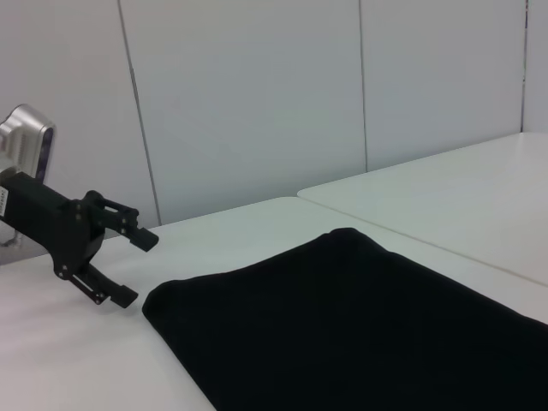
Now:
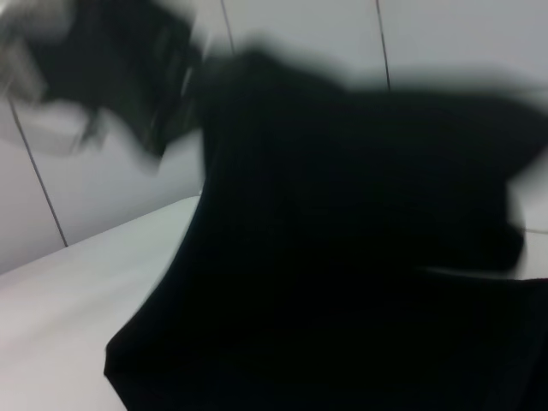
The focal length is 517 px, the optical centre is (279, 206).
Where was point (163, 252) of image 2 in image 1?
[251, 254]
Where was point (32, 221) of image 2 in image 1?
[132, 192]
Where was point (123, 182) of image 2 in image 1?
[224, 169]
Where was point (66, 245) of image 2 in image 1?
[159, 222]
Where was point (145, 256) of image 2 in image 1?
[233, 255]
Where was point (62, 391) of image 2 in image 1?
[128, 398]
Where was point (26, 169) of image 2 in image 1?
[136, 141]
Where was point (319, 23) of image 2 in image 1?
[459, 31]
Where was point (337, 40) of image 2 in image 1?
[475, 52]
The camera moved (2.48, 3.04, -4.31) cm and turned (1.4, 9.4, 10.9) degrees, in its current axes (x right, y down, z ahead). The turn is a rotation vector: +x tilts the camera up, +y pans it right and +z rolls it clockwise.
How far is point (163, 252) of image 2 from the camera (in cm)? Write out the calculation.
In image 1: (251, 254)
Lens distortion: small
Corrected for the turn = (251, 254) rotated by (-1.4, -9.4, -10.9) degrees = (176, 281)
Parallax in y = 281 - 252 = 29 px
Pixels from centre = 281 - 206 = 75 px
Depth = (focal length * move down - pixels from centre * move ahead) / parallax = (517 * 3.04 - 75 * (-4.31)) / 29 = (1571.68 - (-323.25)) / 29 = 1894.93 / 29 = 65.3 cm
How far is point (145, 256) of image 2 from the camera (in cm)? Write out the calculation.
In image 1: (233, 255)
Lens distortion: small
Corrected for the turn = (233, 255) rotated by (-1.4, -9.4, -10.9) degrees = (157, 286)
Parallax in y = 286 - 256 = 30 px
Pixels from centre = 286 - 206 = 80 px
Depth = (focal length * move down - pixels from centre * move ahead) / parallax = (517 * 3.04 - 80 * (-4.31)) / 30 = (1571.68 - (-344.8)) / 30 = 1916.48 / 30 = 63.9 cm
